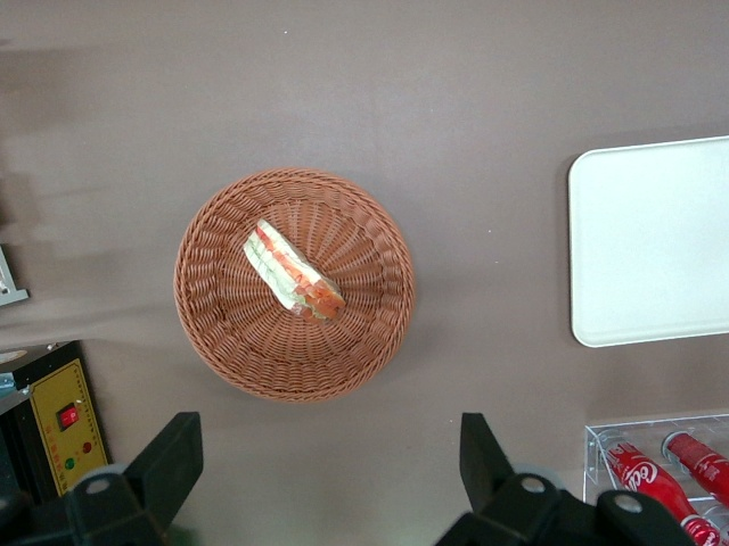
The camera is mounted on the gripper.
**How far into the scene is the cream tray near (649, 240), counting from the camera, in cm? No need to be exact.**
Approximately 59 centimetres.

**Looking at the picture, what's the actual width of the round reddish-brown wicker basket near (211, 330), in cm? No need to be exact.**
Approximately 29 centimetres.

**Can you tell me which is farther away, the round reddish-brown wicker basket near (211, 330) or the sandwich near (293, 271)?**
The round reddish-brown wicker basket.

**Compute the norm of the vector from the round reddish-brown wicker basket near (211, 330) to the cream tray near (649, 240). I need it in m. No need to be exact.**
Approximately 0.59 metres.

